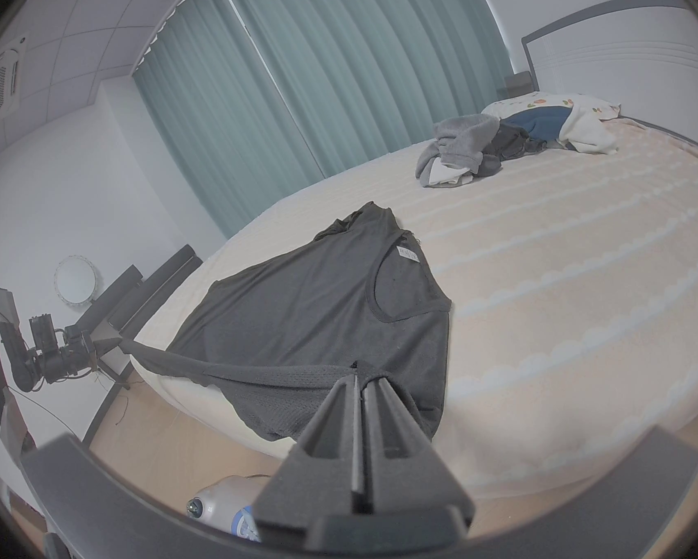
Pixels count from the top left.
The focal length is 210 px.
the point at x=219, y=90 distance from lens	51.6 in
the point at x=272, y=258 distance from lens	20.5 in
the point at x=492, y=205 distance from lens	11.6 in
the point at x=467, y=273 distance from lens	8.8 in
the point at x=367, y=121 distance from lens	53.5 in
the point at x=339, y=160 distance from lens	63.6 in
